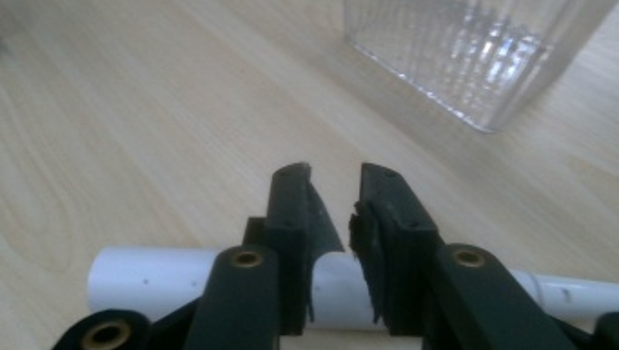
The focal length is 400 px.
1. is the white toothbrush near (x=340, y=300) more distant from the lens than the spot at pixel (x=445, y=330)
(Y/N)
Y
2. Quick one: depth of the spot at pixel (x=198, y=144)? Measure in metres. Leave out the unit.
0.187
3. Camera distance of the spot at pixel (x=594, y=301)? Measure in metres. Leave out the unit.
0.116
